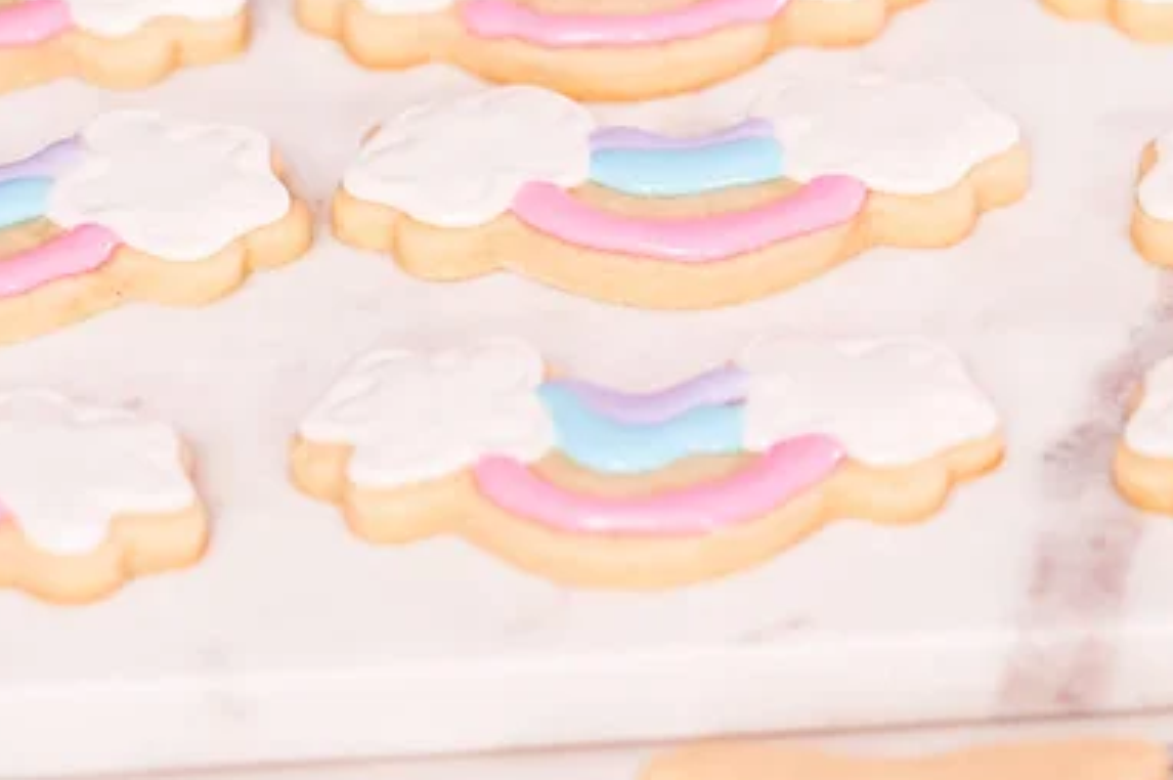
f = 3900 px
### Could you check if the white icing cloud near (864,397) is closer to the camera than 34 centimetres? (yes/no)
No.

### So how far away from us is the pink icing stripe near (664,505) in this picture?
54 centimetres.

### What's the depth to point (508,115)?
60 centimetres.

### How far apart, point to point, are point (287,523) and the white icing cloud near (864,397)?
8 centimetres.

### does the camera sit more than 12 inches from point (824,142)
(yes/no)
Yes.

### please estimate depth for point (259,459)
56 centimetres.

